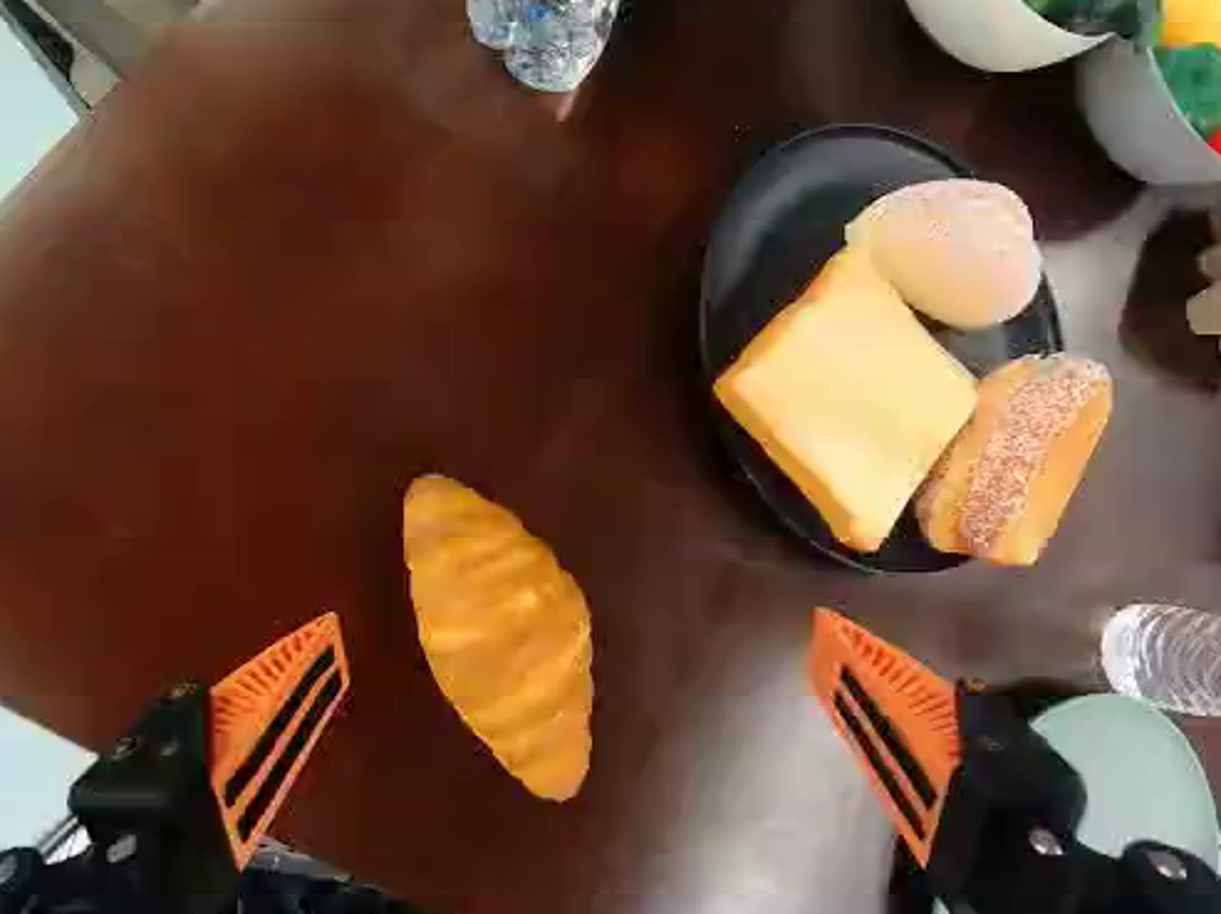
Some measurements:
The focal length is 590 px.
How wide does the croissant measure? About 6.6 cm, judging by the image.
At what distance from the camera does the black plate appear? Roughly 31.5 cm.
How far is the bread slice from me, looking through this camera? It's 28.4 cm away.
Taking depth into account, what's the distance between the bread slice and the black plate? About 9.6 cm apart.
Camera-to-croissant range? It's roughly 22.3 cm from the lens.
